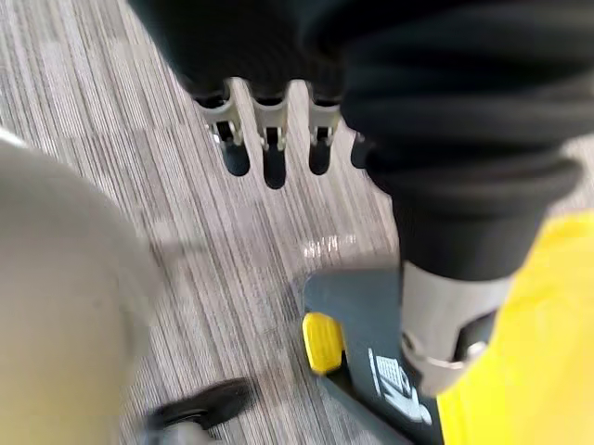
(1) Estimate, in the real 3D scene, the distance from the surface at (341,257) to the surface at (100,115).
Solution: The distance is about 57.4 cm.
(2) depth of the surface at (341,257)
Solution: Its depth is about 68.4 cm.
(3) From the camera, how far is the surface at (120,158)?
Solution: Somewhere near 53.1 cm.
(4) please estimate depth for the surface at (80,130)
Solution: Close to 51.4 cm.
